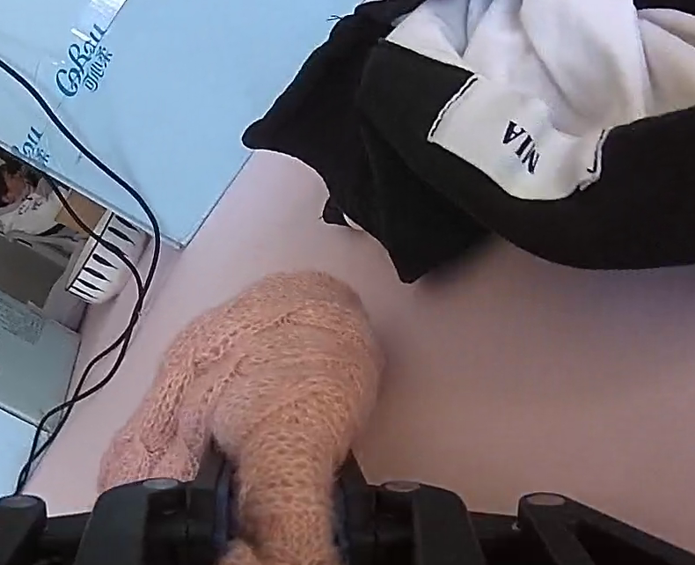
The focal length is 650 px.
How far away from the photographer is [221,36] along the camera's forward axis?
43.4 cm

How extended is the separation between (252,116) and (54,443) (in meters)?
0.347

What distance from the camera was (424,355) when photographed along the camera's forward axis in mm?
184

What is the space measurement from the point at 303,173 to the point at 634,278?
0.248m

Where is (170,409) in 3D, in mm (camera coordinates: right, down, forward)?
(-41, 30, 148)

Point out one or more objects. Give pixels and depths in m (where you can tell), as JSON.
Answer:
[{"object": "pink sweater", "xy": [280, 378], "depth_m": 0.132}, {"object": "pink table", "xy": [676, 423], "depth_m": 0.109}, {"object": "black cable", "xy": [132, 201]}]

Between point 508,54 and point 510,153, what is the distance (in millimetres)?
42

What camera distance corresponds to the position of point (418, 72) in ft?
0.496

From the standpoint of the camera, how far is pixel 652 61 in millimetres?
131

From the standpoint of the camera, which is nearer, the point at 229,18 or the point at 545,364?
the point at 545,364

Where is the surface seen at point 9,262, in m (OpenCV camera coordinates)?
(-2.051, -0.131, 3.637)

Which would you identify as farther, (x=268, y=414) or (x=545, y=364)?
(x=545, y=364)

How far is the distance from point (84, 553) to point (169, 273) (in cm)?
44.4

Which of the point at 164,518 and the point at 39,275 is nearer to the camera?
the point at 164,518

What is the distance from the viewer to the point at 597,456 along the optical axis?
120 millimetres

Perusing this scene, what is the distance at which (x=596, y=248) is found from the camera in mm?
116

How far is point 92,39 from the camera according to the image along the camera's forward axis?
411 millimetres

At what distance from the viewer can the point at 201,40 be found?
431 mm
